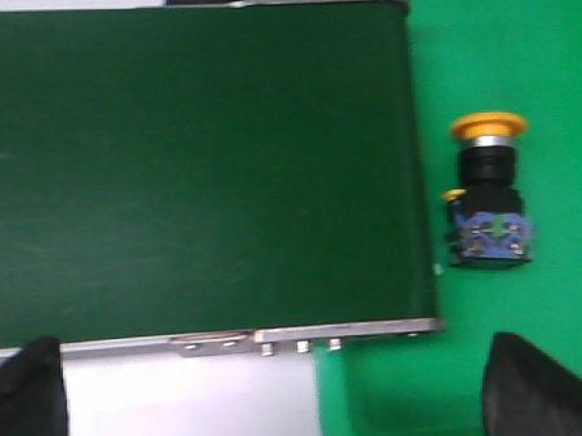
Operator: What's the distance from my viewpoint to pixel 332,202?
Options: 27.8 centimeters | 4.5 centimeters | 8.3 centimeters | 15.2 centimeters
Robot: 27.8 centimeters
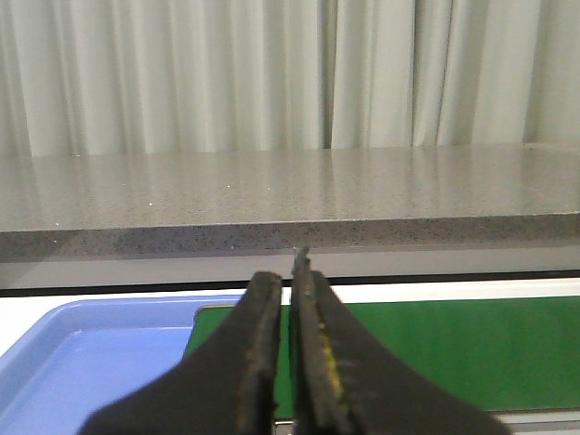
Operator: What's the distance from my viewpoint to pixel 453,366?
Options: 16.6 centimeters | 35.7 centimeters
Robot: 35.7 centimeters
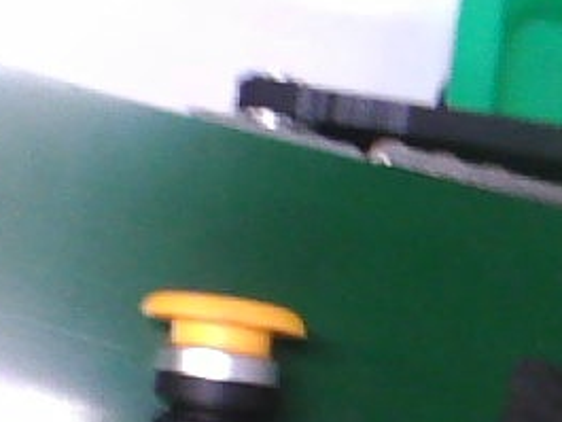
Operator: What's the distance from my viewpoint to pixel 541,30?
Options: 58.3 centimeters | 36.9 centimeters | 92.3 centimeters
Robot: 36.9 centimeters
